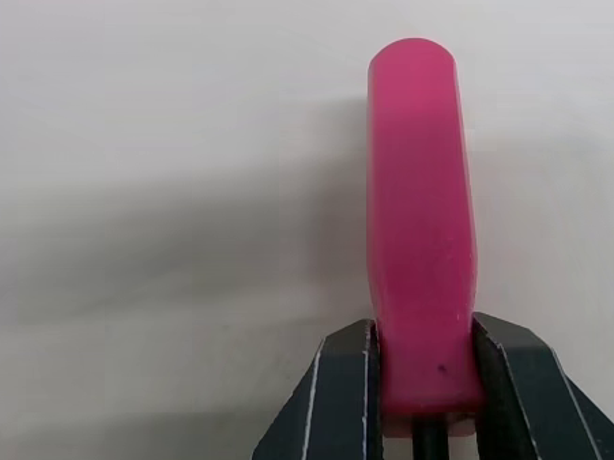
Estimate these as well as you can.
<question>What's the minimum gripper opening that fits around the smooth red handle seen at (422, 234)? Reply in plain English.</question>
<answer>Just about 0.019 m.</answer>
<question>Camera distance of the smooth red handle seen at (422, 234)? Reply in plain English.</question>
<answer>It's 0.093 m away.</answer>
